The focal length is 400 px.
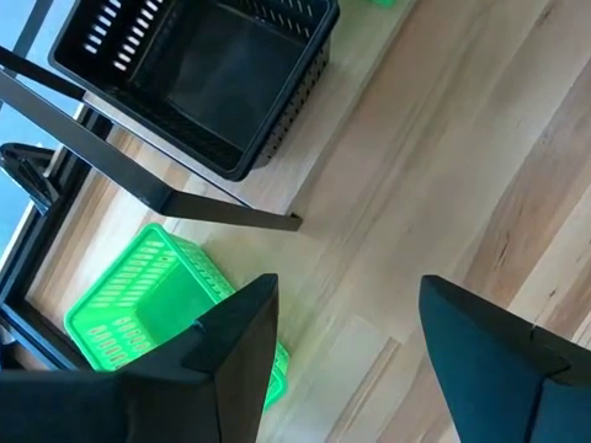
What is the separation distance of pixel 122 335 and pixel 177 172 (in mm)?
143

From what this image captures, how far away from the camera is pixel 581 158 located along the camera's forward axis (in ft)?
0.846

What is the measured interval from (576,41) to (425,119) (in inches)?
4.45

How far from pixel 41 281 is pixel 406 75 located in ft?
1.252

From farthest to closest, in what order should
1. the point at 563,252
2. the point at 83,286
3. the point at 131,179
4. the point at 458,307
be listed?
the point at 83,286 > the point at 563,252 > the point at 131,179 > the point at 458,307

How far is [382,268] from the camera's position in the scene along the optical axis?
0.297 m

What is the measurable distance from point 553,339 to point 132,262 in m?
0.299

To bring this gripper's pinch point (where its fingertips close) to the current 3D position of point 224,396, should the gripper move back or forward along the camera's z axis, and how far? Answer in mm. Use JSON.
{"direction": "back", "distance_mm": 47}

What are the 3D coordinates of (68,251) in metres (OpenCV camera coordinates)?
(-0.213, 0.029, 0.386)

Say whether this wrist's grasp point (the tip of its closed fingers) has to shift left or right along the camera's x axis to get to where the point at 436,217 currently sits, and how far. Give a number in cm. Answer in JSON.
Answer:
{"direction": "right", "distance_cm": 8.6}

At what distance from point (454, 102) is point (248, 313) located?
263 millimetres

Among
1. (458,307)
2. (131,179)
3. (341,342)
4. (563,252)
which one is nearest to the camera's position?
(458,307)

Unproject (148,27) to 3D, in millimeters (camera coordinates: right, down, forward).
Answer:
(-108, -143, 300)

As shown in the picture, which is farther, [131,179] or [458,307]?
[131,179]

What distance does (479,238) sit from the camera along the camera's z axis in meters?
0.276

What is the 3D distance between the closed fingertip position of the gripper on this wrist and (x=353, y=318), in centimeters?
20.3

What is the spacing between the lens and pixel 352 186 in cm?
30.6

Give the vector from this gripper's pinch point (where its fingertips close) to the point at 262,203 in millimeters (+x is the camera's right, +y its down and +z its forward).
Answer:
(-39, -32, 173)

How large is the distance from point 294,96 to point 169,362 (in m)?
0.200

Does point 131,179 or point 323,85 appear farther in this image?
point 323,85

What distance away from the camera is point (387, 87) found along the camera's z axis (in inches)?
11.85

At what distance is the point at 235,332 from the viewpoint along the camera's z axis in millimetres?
71

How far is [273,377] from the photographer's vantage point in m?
0.259

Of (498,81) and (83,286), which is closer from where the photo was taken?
(498,81)

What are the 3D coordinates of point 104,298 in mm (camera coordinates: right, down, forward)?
(-150, 61, 321)

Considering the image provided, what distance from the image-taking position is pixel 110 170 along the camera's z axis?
139mm

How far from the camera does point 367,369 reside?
29.8 cm
